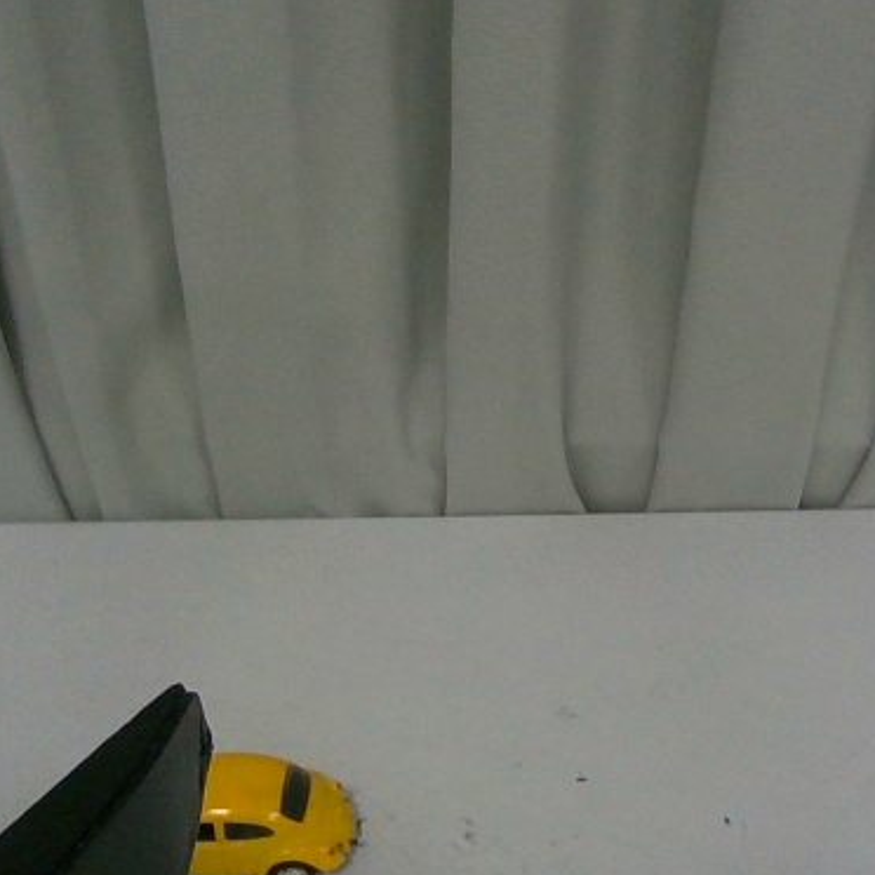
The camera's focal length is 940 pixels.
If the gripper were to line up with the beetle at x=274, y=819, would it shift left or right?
left
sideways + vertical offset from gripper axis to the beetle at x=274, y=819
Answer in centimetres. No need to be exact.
The gripper should go 8 centimetres left and 22 centimetres down.
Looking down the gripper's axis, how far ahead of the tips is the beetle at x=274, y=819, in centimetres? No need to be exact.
Still 16 centimetres.
